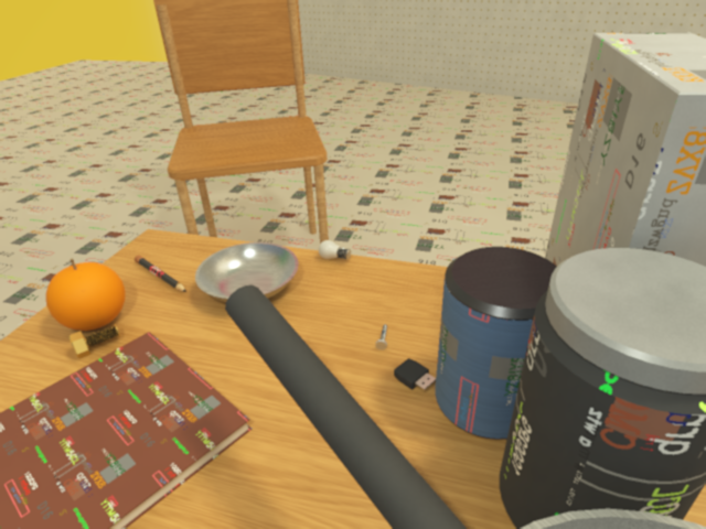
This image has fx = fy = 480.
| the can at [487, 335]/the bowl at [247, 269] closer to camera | can |
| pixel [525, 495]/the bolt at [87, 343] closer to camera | pixel [525, 495] |
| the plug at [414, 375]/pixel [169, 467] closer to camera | pixel [169, 467] |
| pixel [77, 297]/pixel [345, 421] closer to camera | pixel [345, 421] |
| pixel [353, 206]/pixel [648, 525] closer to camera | pixel [648, 525] |
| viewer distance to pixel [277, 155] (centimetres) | 134 |
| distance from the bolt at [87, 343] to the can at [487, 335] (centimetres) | 32 |
